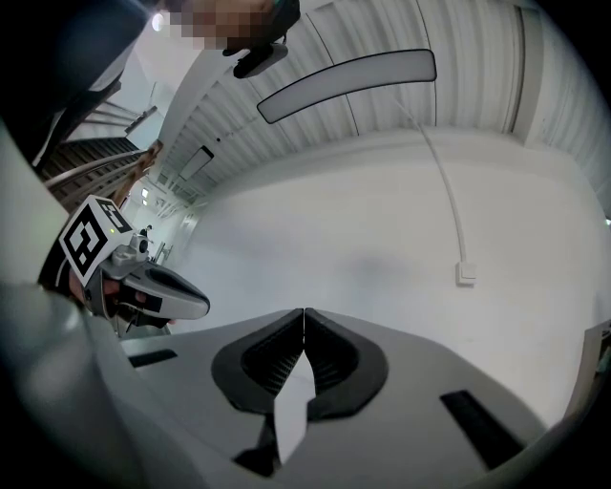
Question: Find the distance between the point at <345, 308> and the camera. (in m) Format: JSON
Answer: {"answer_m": 0.593}

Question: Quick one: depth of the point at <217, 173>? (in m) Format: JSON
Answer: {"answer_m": 2.220}

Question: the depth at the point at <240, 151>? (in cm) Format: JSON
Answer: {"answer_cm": 171.4}

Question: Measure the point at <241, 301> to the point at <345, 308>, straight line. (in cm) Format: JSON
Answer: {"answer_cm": 68.9}

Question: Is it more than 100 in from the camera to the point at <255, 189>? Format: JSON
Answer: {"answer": false}

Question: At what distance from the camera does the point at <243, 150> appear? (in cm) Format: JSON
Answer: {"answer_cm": 169.1}

